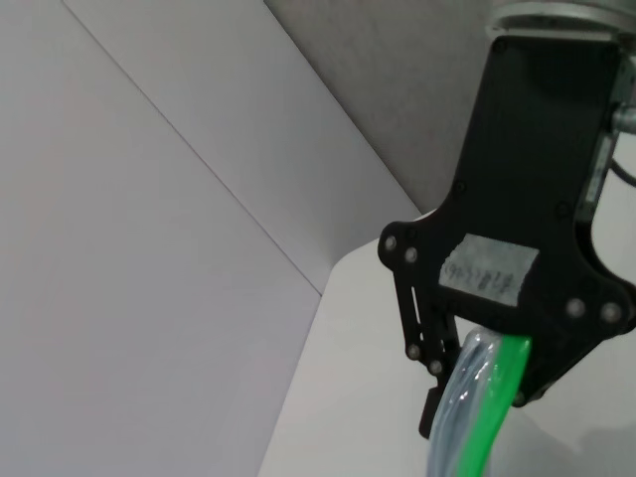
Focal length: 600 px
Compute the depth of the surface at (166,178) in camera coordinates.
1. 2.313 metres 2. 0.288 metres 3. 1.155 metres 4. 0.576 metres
4. 0.576 metres
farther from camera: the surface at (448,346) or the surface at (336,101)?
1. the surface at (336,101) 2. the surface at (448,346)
1. the surface at (336,101)
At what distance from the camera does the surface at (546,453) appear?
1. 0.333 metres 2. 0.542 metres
1. 0.333 metres
